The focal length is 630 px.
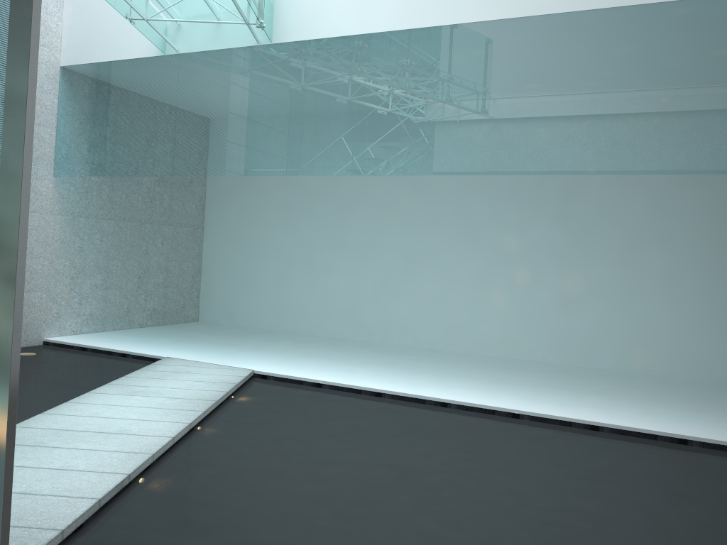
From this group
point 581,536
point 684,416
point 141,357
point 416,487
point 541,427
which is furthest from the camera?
point 141,357

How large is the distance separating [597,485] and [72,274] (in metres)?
5.35

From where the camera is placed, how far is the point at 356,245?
7269 mm

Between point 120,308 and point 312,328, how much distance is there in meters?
2.17

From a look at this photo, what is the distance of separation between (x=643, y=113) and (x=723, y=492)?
7.29ft

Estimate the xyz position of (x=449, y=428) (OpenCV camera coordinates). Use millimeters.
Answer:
(527, 1090, 3845)

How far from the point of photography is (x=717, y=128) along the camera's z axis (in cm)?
377

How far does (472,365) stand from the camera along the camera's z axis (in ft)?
19.4

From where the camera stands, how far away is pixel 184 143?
545cm

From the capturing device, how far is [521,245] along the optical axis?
649 cm

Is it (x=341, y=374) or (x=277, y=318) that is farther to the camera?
(x=277, y=318)

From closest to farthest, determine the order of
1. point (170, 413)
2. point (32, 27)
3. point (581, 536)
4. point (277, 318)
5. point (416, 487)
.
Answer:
point (32, 27)
point (581, 536)
point (416, 487)
point (170, 413)
point (277, 318)

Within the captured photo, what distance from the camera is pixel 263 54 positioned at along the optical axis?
514 centimetres

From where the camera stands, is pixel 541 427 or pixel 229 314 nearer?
pixel 541 427

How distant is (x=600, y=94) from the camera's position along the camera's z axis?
4.05 meters

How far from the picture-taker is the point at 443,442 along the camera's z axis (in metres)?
3.55

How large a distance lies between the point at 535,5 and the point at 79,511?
3915mm

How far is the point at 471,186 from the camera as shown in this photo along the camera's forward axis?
265 inches

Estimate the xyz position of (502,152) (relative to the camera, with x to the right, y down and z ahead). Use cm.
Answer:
(95, -67, 430)

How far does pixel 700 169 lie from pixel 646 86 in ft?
2.03

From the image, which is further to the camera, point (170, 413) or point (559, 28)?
point (559, 28)

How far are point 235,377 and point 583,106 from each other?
3.12m

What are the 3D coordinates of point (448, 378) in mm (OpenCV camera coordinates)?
(698, 1053, 5176)
